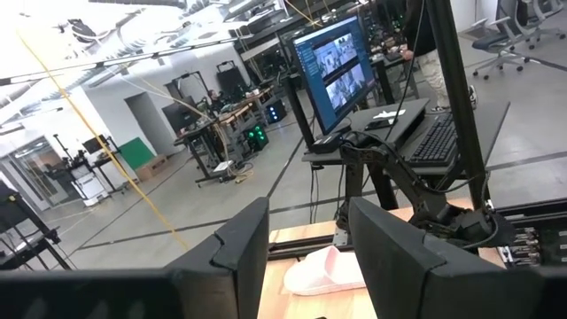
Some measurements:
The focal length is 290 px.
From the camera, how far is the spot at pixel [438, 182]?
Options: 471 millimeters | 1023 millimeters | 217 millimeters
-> 1023 millimeters
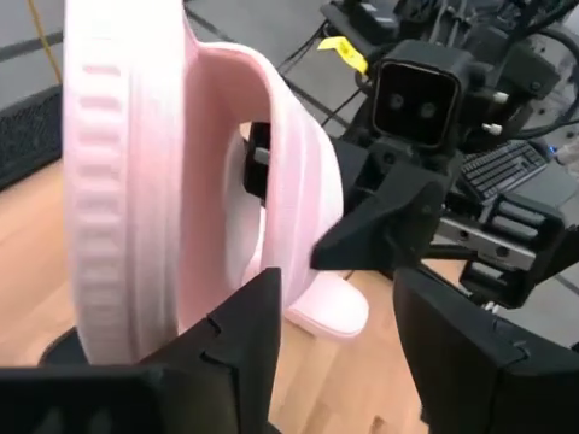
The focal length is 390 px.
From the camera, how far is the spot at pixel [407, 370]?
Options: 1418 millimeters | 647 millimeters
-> 647 millimeters
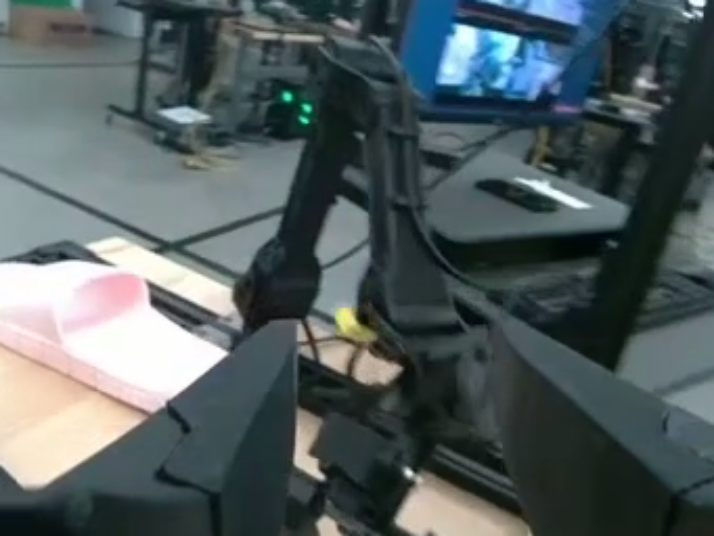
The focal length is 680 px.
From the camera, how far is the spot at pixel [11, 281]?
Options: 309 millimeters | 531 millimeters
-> 531 millimeters
